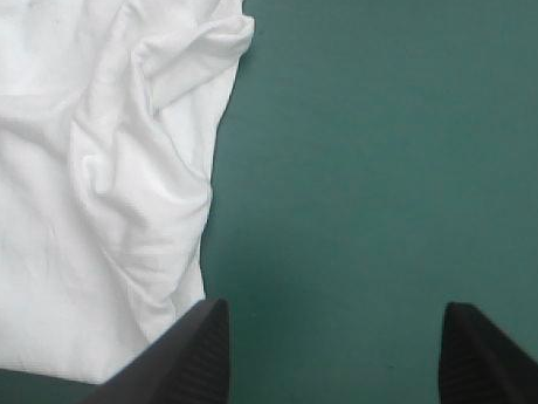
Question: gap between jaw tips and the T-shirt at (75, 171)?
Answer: 0.228 m.

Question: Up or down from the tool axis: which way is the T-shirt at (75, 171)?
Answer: Down.

